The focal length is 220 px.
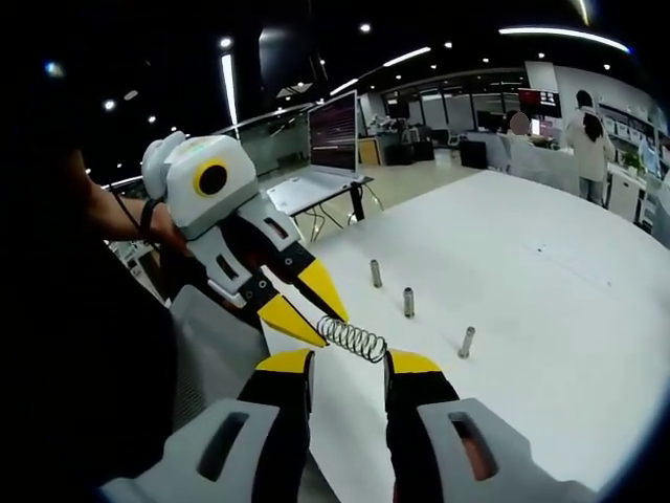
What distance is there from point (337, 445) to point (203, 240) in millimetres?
261

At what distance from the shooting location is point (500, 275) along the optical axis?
1.152 ft

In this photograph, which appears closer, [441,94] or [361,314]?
[361,314]

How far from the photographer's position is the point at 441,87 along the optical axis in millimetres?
3938

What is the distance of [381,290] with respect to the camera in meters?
0.408

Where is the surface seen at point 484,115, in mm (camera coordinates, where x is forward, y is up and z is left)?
(3545, 3204, -3208)

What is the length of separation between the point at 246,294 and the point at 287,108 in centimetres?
659.7

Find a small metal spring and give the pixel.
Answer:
[353, 339]

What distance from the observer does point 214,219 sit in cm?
15.0

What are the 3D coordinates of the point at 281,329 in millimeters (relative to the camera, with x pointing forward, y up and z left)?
(135, -48, 41)

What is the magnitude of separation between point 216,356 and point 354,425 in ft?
0.663

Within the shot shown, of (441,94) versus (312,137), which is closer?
(312,137)

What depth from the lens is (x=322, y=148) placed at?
2.230 ft

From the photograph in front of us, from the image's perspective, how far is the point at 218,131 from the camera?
4753 millimetres

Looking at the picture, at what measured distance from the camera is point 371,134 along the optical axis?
5.010 m

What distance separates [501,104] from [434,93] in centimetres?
174.3

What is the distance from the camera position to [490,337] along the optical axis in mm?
257

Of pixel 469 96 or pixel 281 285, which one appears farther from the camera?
pixel 469 96
